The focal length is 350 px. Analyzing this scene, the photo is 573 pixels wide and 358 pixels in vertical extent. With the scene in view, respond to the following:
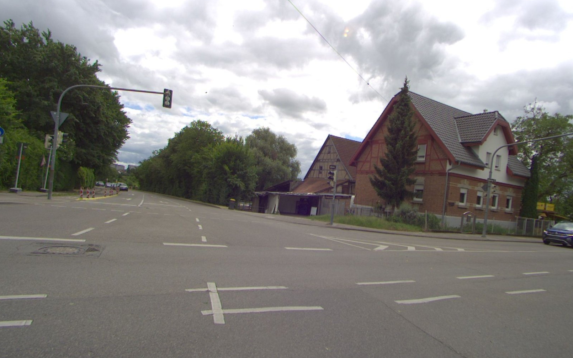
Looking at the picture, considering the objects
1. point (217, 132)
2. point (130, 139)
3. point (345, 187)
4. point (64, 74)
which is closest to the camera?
point (64, 74)

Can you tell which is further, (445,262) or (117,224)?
(117,224)

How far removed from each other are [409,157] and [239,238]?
18429 mm

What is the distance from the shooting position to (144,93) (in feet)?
63.5

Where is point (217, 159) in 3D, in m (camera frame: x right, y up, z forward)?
(-7.31, 2.01, 38.07)

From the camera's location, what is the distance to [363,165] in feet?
106

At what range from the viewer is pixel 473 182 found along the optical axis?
1016 inches

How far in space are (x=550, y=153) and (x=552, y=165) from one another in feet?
7.88

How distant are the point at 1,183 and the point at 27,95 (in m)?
13.3

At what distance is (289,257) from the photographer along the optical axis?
8.22m

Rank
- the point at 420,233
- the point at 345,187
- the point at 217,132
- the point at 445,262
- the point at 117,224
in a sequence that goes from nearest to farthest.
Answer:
the point at 445,262
the point at 117,224
the point at 420,233
the point at 345,187
the point at 217,132

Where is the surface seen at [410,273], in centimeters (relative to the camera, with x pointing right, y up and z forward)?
(287, -211, 793)

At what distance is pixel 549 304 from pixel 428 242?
31.5 ft

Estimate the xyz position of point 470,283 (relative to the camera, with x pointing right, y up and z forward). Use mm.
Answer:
(4046, -2213, 7481)

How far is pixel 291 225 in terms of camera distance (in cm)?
1916

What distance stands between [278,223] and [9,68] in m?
28.1

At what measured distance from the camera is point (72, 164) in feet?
128

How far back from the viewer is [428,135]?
26500mm

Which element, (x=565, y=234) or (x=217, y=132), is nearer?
(x=565, y=234)

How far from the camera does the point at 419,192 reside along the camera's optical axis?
27.2 m

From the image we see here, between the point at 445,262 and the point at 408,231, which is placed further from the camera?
the point at 408,231

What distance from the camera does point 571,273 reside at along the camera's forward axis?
10388 mm

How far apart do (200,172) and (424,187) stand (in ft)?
116
